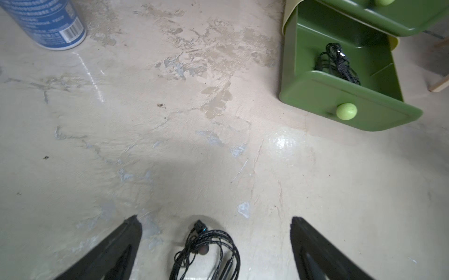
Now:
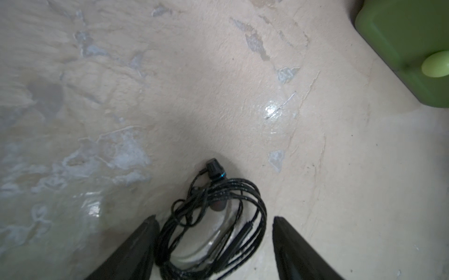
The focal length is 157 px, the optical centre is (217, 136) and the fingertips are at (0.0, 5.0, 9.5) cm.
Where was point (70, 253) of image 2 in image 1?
out of view
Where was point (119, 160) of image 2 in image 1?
[144, 234]
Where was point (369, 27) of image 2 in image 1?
[291, 99]
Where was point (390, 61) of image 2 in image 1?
[318, 113]
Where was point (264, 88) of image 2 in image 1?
[225, 164]
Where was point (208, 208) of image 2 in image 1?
[198, 254]
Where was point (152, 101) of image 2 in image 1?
[158, 193]
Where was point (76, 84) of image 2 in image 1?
[120, 196]
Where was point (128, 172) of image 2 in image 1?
[149, 240]
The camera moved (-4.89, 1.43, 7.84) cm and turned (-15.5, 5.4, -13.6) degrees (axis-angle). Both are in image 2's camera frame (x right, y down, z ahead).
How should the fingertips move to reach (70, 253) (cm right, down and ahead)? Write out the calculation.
In image 1: out of view, so can't triangulate
Depth by eye: about 8.0 cm
Right of the camera: about -7.5 cm
Down from the camera: about 5.7 cm
From the fingertips = (right, down, depth) - fingertips = (-7.5, 5.7, 8.0) - (0.0, 5.0, 9.5) = (-7.5, 0.7, -1.5) cm
Is that point where the fingertips would close? no
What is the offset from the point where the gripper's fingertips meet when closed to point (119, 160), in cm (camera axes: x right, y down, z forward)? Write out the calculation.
In image 1: (144, 234)
Lens distortion: small
With the camera's turn undone = (144, 234) rotated by (15.5, -5.4, 13.6) degrees = (119, 167)
Parallax in y = 167 - 160 = 7 px, too small to triangulate
Depth by eye: about 9.0 cm
Right of the camera = (x - centre x) * depth / focal length = (119 - 217) * 9.0 / 157 = -5.6 cm
Down from the camera = (y - centre y) * depth / focal length = (160 - 136) * 9.0 / 157 = 1.4 cm
From the fingertips = (right, down, depth) - fingertips = (-5.6, 1.4, 9.0) - (0.0, 5.0, 9.5) = (-5.6, -3.6, -0.5) cm
Is that point where the fingertips would close? no
